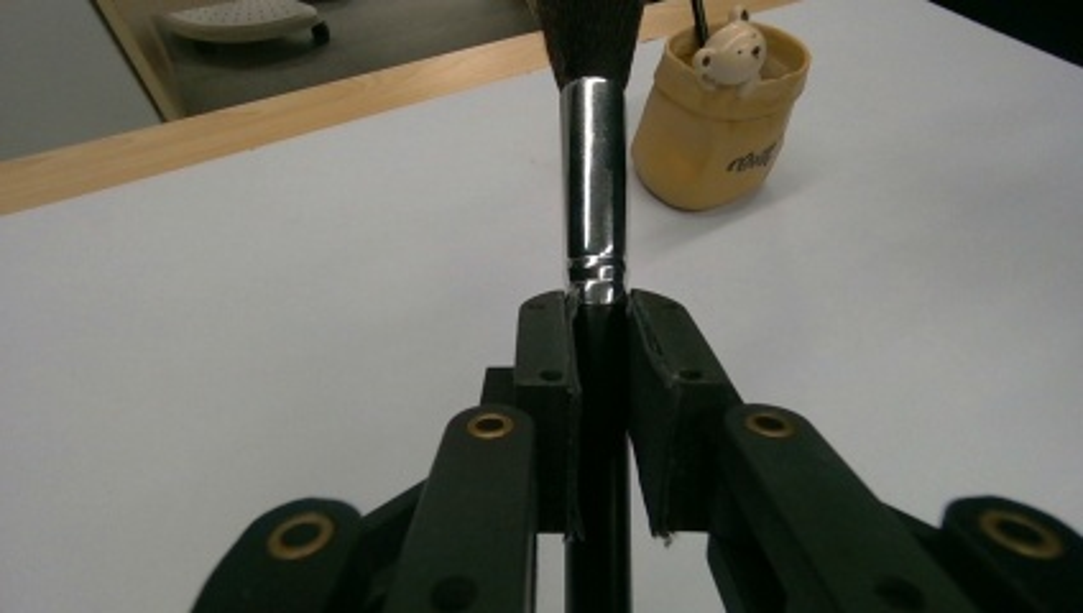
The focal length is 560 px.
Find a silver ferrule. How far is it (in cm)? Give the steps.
Position in the image: (591, 95)
Edges: (593, 77), (593, 302)
Apparent size = 302 - 77 = 225 px
Actual size ≈ 3.8 cm
Distance = focal length × actual size / apparent size = 560 × 3.8 / 225 = 9.5 cm
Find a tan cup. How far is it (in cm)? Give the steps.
Position in the image: (708, 134)
Edges: (651, 90), (783, 139)
Apparent size = √((783 - 651)² + (139 - 90)²) = 141 px
Actual size ≈ 7.6 cm
Distance = focal length × actual size / apparent size = 560 × 7.6 / 141 = 30.2 cm
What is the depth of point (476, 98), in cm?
39.3
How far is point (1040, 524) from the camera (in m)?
0.055
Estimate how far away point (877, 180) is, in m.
0.342
